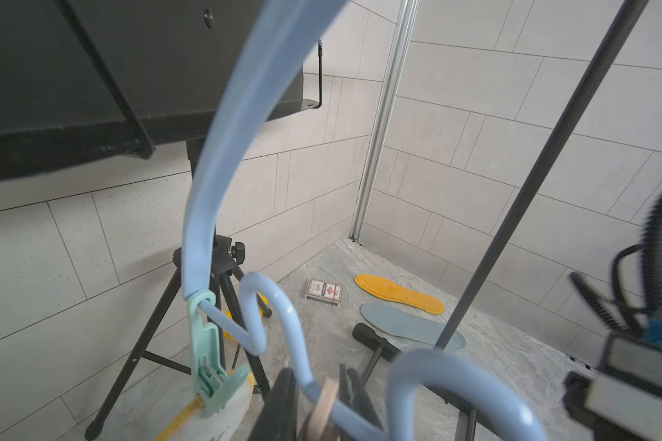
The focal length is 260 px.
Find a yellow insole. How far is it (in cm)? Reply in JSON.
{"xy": [375, 285], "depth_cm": 73.3}
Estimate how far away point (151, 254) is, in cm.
39.3
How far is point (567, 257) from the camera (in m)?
0.64
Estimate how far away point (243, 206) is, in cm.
50.6
